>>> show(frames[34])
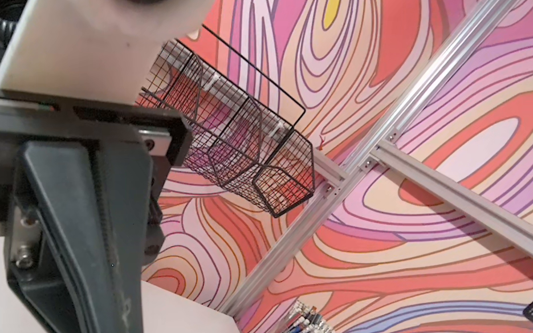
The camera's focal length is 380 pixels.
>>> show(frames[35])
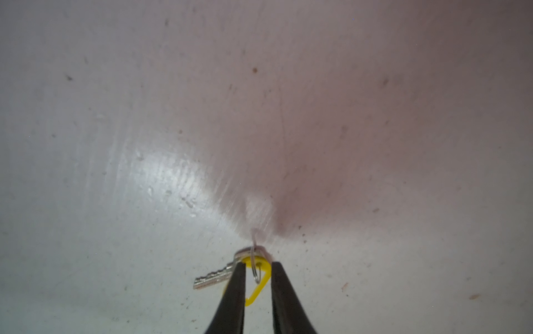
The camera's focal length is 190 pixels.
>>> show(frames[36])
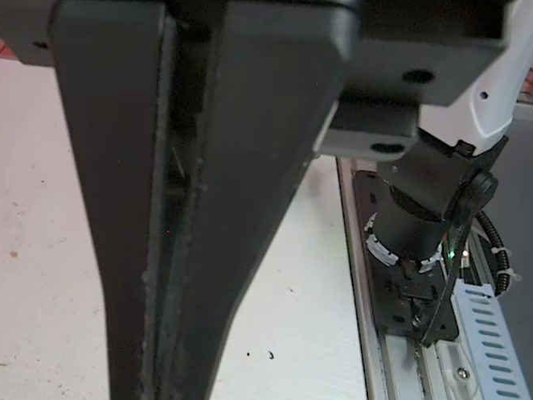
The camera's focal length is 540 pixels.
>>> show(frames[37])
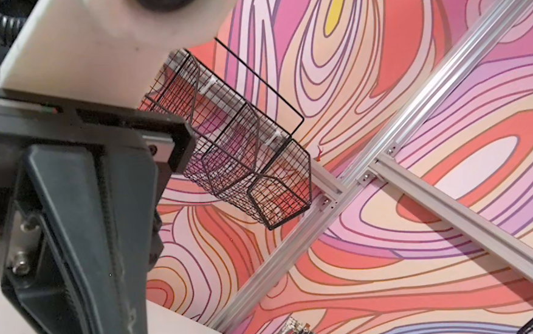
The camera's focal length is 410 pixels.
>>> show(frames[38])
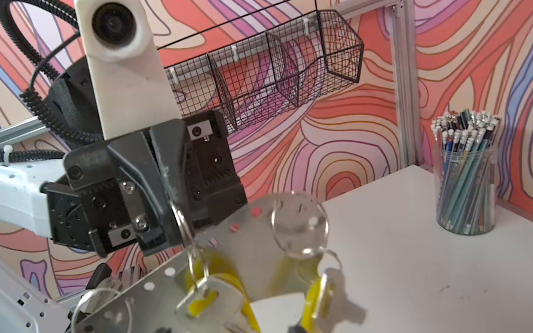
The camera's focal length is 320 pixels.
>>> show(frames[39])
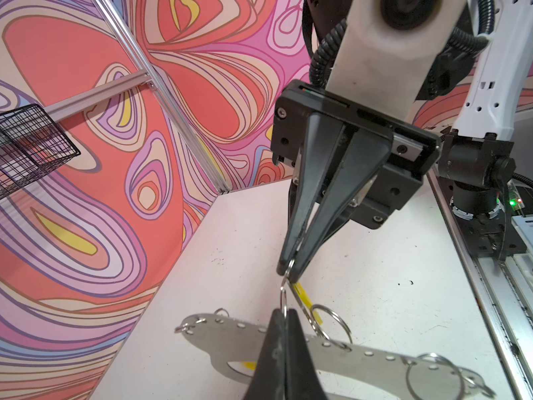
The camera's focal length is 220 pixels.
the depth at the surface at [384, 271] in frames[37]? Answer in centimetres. Maybe 79.1 cm.
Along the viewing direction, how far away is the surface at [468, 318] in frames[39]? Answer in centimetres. 28.9 cm, roughly.
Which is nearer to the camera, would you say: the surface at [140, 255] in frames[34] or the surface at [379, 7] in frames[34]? It looks like the surface at [140, 255] in frames[34] is nearer.
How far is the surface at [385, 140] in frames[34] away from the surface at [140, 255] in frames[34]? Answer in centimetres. Best guess: 81.8 cm.
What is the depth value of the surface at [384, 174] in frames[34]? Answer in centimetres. About 86.8 cm.
